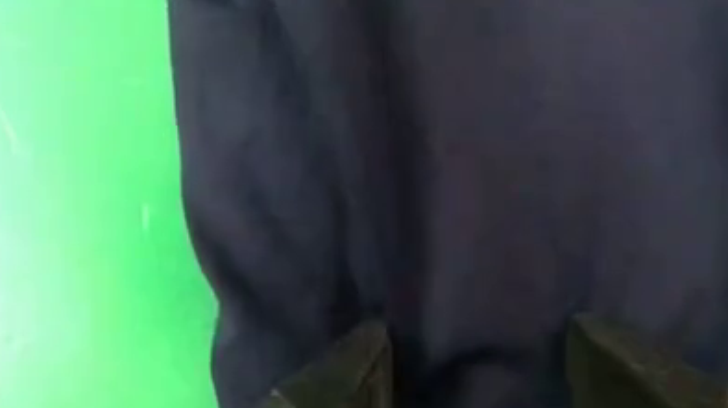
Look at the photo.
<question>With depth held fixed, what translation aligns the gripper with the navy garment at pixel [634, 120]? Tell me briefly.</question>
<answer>Just 0.030 metres to the right and 0.040 metres up.</answer>
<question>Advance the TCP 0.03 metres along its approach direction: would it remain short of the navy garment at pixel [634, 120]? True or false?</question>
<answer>False.</answer>
